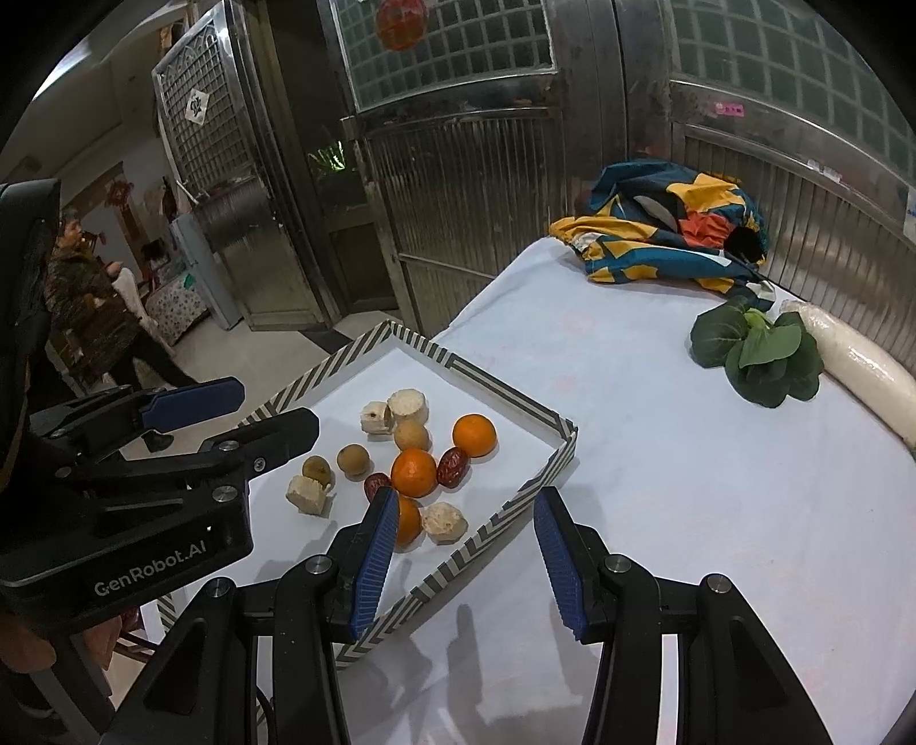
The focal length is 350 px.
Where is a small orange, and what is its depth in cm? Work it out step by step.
Pixel: (472, 433)
Edge pixels: (456, 421), (493, 448)
Apparent size = sqrt((493 - 456)^2 + (448 - 421)^2) = 46 px
True size: about 3.3 cm
Depth = focal length * true size / apparent size = 350 * 3.3 / 46 = 25.1 cm
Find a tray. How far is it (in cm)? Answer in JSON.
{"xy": [389, 358], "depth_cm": 36.1}
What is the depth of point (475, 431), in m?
0.251
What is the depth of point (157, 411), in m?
0.116
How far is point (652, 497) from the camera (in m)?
0.216
